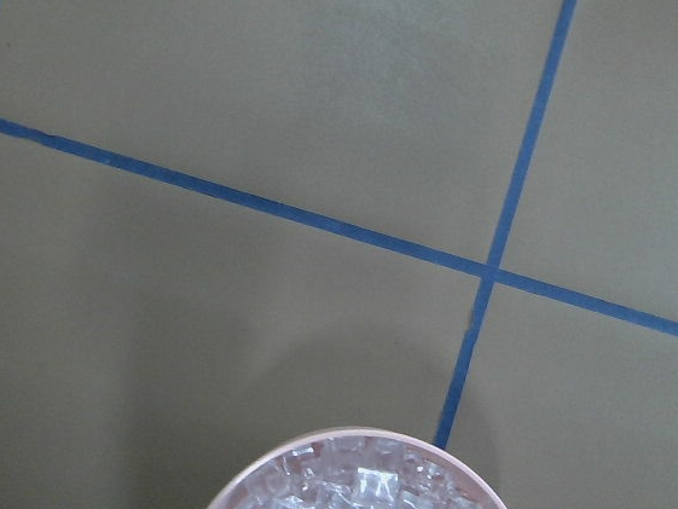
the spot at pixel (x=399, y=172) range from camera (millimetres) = 413
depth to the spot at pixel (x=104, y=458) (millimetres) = 391
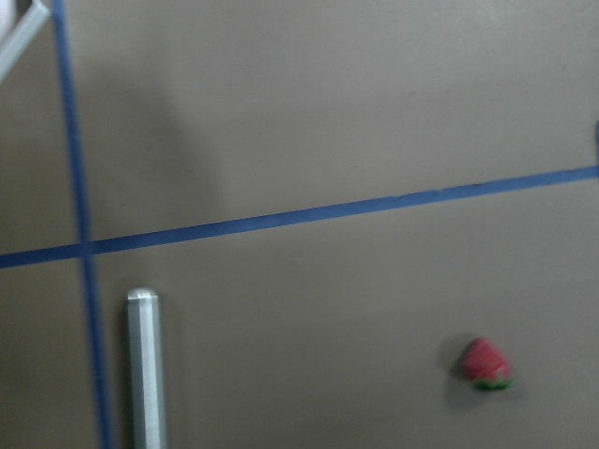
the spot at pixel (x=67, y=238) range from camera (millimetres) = 320
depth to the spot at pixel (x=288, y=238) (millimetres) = 327
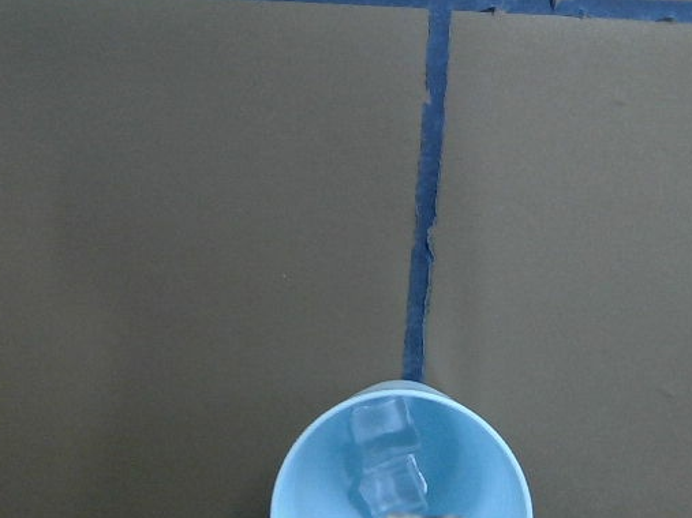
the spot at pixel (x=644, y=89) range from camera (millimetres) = 264
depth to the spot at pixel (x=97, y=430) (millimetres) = 279
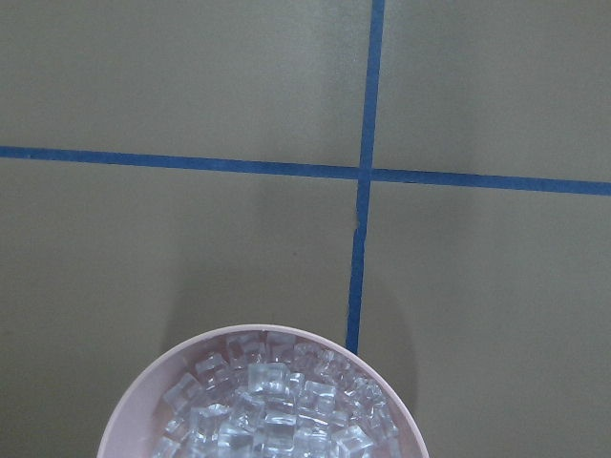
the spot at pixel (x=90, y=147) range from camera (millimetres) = 379
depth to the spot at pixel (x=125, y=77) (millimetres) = 380
